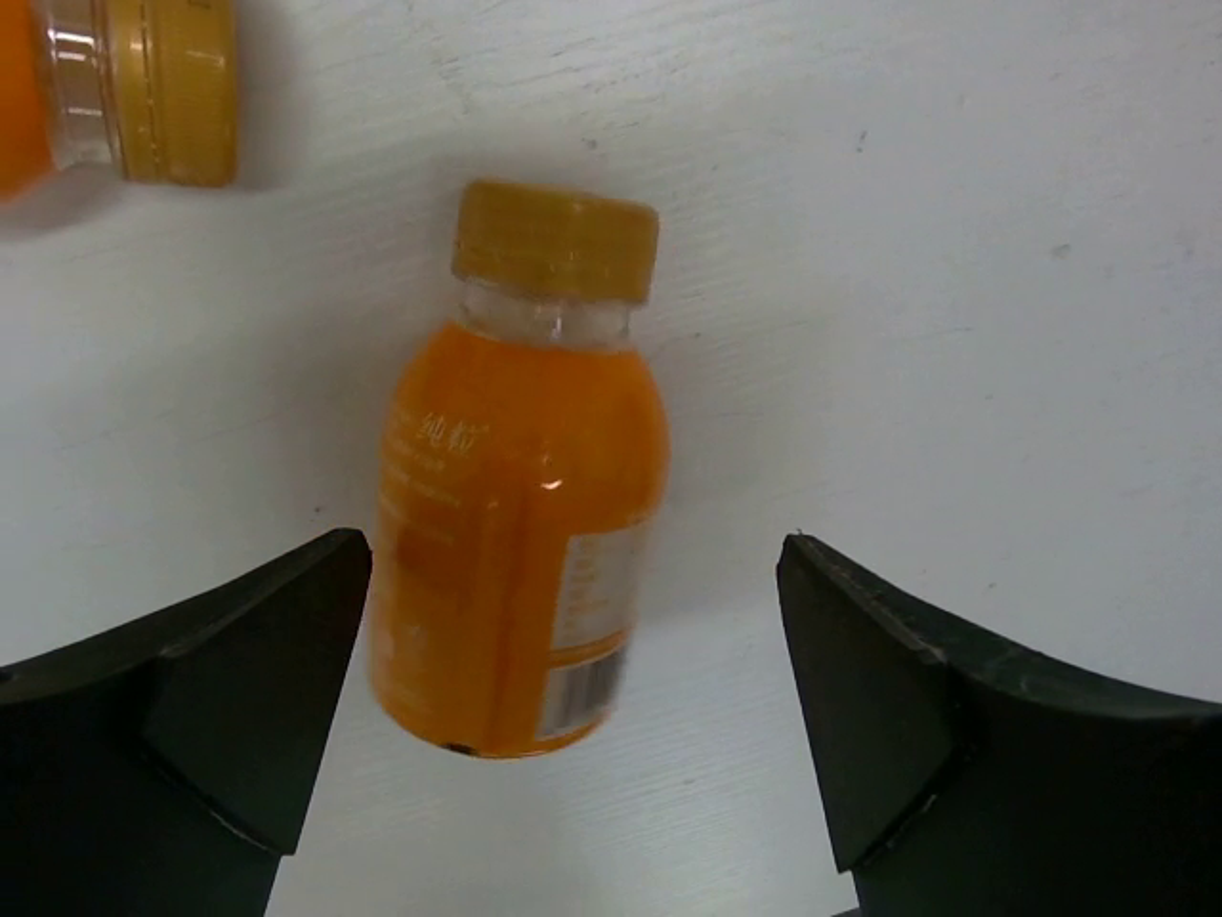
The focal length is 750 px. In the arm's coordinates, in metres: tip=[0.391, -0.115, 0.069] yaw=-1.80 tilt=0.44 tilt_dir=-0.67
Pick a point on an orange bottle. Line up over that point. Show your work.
Orange bottle: at (527, 440)
Where the gripper would land: (569, 550)
Gap right in the picture: about -0.007 m
Gap up in the picture: about 0.026 m
Picture right, in the arm's axes = (cos(yaw), sin(yaw)) = (cos(-1.80), sin(-1.80)) = (-0.227, -0.974)
Picture up, in the arm's axes = (-sin(yaw), cos(yaw)) = (0.974, -0.227)
Move = gap right * picture right + gap up * picture up = -0.007 * (-0.227, -0.974) + 0.026 * (0.974, -0.227) = (0.027, 0.001) m
New position = tip + move = (0.391, -0.115) + (0.027, 0.001) = (0.418, -0.114) m
Distance to move = sqrt(0.027^2 + 0.001^2) = 0.027 m
Lined up before the move (within 0.02 m)? 0.027 >= 0.02, so no
